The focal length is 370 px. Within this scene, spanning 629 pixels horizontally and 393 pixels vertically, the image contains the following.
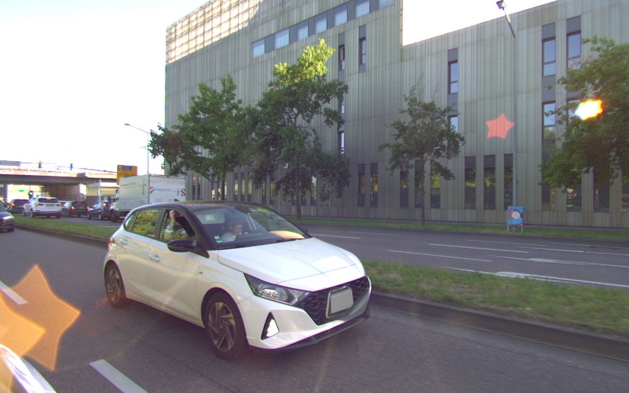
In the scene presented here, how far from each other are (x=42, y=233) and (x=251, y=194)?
26.1 m

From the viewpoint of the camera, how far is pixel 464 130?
2612 cm

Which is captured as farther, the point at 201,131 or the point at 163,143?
the point at 163,143

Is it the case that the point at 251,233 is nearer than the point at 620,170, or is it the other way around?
the point at 251,233

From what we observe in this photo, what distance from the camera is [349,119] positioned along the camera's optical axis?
3308 centimetres

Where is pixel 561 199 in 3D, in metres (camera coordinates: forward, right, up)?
(22.16, 15.02, -0.14)

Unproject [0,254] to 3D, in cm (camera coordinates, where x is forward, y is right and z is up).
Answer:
(1057, -875, -158)

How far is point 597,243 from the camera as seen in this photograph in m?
14.2

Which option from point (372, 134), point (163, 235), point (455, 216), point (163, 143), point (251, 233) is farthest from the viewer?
point (163, 143)

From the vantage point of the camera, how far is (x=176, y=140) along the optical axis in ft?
128

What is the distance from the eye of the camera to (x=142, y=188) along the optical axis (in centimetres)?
2219

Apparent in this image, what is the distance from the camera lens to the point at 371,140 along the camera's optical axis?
31502 millimetres

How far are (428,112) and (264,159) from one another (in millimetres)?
13328

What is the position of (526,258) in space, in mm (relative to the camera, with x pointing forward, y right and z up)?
(9342, 5419, -1539)

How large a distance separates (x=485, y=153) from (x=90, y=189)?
78.1 meters

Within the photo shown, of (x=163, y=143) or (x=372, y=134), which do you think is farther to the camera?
(x=163, y=143)

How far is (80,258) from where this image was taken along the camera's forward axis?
9.67m

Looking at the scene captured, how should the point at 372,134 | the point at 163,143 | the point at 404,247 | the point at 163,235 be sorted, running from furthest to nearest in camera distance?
1. the point at 163,143
2. the point at 372,134
3. the point at 404,247
4. the point at 163,235

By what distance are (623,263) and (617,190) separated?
15243 mm

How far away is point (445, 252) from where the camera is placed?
1024cm

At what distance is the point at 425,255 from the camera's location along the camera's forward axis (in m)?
9.59

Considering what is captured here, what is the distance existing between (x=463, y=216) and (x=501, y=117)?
711 centimetres

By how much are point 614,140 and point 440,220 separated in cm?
1197
